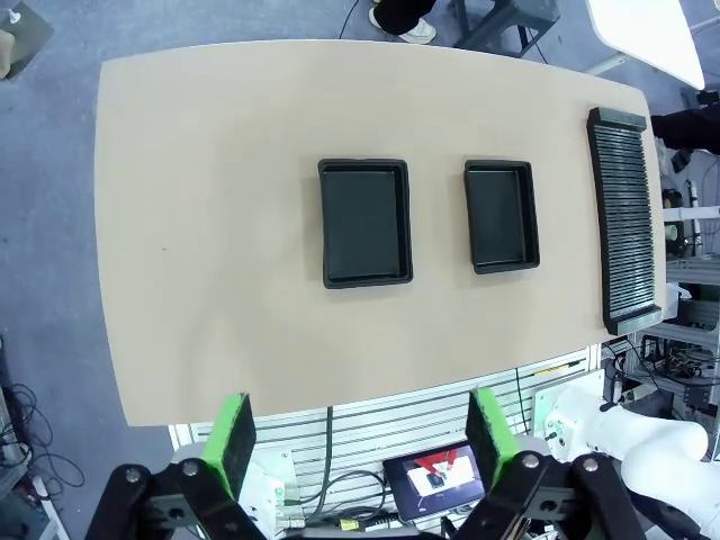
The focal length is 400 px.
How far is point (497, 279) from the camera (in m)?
0.692
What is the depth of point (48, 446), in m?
1.256
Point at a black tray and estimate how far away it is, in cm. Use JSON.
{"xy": [363, 191], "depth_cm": 62.1}
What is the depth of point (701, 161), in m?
2.107
